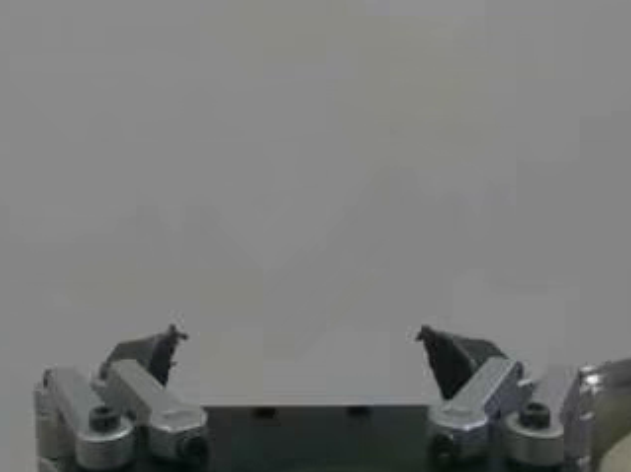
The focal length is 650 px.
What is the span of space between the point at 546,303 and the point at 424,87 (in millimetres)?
196

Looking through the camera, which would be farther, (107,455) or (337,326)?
(337,326)

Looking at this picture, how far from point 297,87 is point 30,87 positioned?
0.192 meters

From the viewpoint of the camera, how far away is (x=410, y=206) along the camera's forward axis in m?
0.504

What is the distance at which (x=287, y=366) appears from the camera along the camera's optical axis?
1.662ft

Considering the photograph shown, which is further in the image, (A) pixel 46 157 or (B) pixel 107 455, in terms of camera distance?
(A) pixel 46 157

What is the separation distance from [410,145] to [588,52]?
154 millimetres

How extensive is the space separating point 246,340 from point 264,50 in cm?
21.8

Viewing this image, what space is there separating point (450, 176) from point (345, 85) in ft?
0.350

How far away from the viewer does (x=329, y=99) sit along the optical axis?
0.478 m

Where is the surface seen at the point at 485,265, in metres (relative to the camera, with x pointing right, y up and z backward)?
(0.131, -0.022, -0.519)

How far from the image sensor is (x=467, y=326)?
521 millimetres

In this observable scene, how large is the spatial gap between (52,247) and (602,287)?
0.428 metres

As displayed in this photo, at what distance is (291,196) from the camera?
0.488 metres

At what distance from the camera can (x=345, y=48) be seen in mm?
473

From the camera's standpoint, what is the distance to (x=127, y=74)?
45.2 centimetres

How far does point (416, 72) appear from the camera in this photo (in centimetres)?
48.5

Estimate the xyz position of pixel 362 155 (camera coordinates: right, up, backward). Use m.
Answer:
(0.035, 0.061, -0.490)

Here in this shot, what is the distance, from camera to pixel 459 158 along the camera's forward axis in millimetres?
503

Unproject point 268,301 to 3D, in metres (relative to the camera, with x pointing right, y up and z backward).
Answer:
(-0.037, -0.049, -0.499)

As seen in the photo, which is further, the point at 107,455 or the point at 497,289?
the point at 497,289
